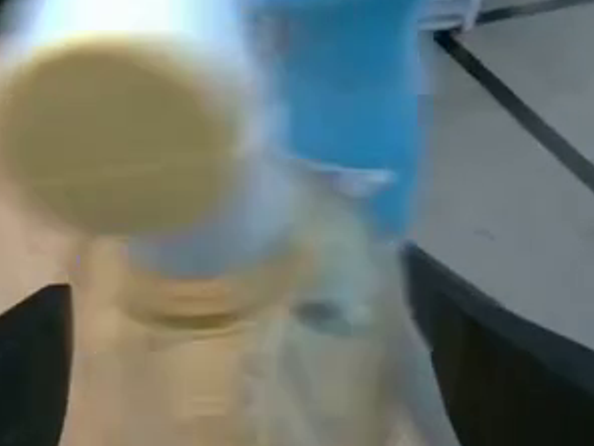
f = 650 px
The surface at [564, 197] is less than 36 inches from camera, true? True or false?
false
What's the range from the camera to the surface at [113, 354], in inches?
about 13.5 inches
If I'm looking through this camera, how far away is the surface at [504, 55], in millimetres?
about 2142 millimetres
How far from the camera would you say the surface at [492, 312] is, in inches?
about 3.9 inches
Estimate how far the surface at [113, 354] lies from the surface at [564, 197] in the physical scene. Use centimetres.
about 155.3 centimetres
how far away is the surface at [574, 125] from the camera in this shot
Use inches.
about 75.2 inches
